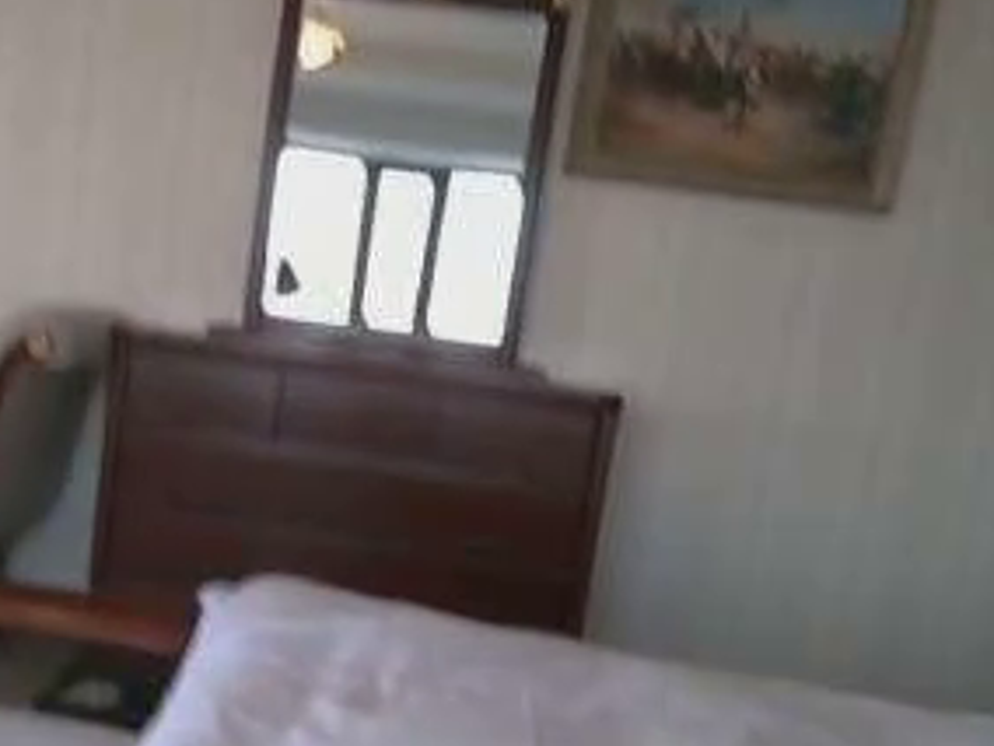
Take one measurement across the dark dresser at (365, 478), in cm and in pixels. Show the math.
Physical span ≈ 112.0 cm
Opposite edges: (106, 456), (604, 499)
Apparent span = √((604 − 106)² + (499 − 456)²) = 500 px
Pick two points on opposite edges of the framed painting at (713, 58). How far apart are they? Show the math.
Physical span ≈ 78.9 cm
Opposite edges: (585, 43), (918, 83)
Apparent span = √((918 − 585)² + (83 − 43)²) = 335 px
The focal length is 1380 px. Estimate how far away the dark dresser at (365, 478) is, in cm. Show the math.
Distance from the camera = focal length × physical span ÷ apparent span = 1380 × 112.0 ÷ 500 = 309.1 cm
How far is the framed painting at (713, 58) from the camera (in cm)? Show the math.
Distance from the camera = focal length × physical span ÷ apparent span = 1380 × 78.9 ÷ 335 = 325.0 cm
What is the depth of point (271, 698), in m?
1.25
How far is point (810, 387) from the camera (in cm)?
339.2
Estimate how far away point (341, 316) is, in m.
3.46
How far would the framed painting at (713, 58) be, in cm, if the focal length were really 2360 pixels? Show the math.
Distance from the camera = focal length × physical span ÷ apparent span = 2360 × 78.9 ÷ 335 = 555.8 cm
